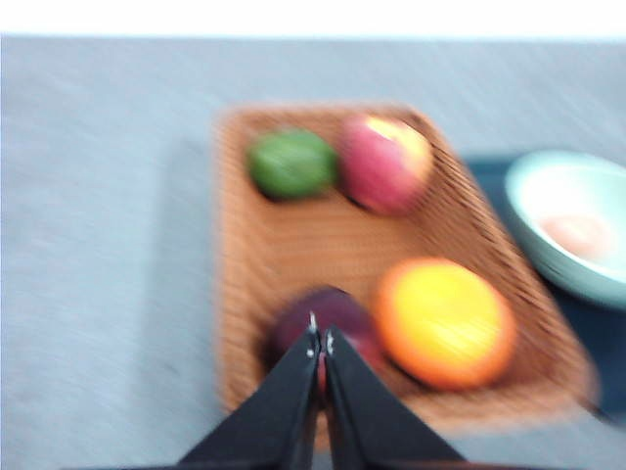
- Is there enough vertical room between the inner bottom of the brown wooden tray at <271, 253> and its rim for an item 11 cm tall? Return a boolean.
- false
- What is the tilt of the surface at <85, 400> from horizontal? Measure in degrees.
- ~0°
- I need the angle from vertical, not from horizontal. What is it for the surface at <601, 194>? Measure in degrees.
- ~30°
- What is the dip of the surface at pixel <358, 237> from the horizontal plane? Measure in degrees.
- ~2°
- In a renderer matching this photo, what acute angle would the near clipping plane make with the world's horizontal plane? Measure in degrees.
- ~45°
